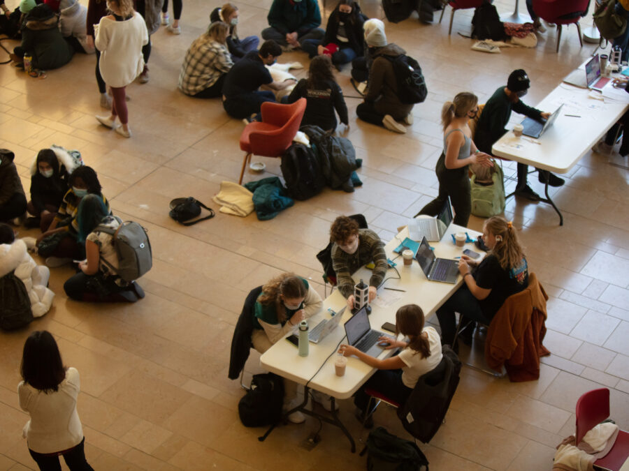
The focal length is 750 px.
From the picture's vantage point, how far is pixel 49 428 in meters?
4.20

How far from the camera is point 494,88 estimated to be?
925 centimetres

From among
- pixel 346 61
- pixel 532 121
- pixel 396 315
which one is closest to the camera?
pixel 396 315

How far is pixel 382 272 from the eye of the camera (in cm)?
535

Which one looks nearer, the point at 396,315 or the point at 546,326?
the point at 396,315

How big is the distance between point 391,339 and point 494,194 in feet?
8.94

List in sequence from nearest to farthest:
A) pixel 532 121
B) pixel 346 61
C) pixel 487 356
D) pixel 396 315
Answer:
pixel 396 315, pixel 487 356, pixel 532 121, pixel 346 61

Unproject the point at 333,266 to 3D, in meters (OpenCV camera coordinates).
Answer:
(0.14, 0.22, 5.43)

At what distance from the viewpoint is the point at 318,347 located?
4871 mm

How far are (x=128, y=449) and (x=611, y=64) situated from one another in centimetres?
656

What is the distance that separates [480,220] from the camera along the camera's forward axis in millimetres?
7242

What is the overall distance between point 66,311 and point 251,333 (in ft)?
6.27

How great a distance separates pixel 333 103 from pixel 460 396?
12.3 feet

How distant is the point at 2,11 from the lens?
1088 cm

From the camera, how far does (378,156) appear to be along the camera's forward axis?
8.16 m

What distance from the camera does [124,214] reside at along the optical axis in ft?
23.9

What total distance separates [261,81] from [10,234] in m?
3.63

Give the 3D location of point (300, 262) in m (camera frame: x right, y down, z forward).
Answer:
(-0.13, 0.24, 6.69)

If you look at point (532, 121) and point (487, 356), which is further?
point (532, 121)

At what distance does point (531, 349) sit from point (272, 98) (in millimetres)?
4631

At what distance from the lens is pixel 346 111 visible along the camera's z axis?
8117 millimetres

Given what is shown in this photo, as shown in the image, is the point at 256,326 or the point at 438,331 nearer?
the point at 256,326

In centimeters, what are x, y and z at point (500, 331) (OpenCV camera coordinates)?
(133, 69, 538)
